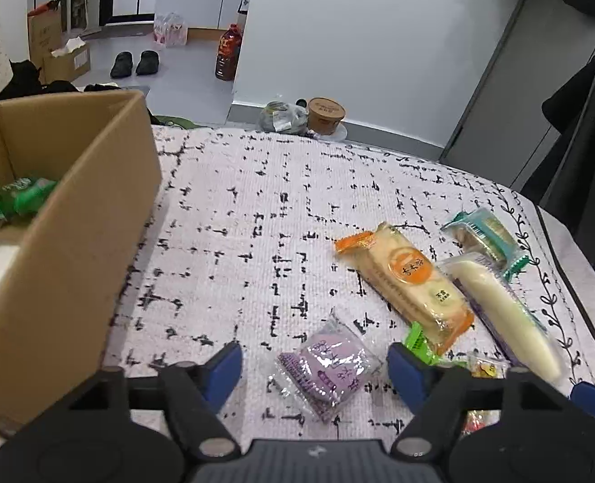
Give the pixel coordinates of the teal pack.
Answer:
(484,234)

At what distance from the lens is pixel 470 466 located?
1.78 inches

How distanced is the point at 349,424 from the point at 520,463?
13.7 centimetres

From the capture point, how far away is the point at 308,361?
16.4 cm

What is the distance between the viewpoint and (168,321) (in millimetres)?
188

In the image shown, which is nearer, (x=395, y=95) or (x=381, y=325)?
(x=381, y=325)

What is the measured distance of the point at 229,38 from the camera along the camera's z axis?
135.5 centimetres

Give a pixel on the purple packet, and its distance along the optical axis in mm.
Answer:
(327, 369), 164 mm

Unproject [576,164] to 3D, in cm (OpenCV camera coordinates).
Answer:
(35.3, -10.9, 31.2)

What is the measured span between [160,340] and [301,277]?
100 millimetres

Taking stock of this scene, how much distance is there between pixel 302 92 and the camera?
47.95 inches

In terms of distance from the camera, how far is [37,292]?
9.9cm

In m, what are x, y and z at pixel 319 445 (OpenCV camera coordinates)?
(0.004, 0.040, 0.057)

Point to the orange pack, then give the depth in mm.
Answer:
(405, 278), 207 mm

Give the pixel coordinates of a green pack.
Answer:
[21,195]

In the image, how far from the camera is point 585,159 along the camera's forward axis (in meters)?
0.30

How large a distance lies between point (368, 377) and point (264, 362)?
0.195ft

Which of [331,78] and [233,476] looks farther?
[331,78]

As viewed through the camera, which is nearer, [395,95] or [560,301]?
[560,301]

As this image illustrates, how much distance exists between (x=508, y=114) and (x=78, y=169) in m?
1.25

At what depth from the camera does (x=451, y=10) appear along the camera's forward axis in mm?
907

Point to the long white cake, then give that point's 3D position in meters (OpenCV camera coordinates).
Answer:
(500, 315), at (0.141, 0.049, 0.199)

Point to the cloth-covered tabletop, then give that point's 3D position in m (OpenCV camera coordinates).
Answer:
[274, 220], at (-0.018, -0.016, 0.257)
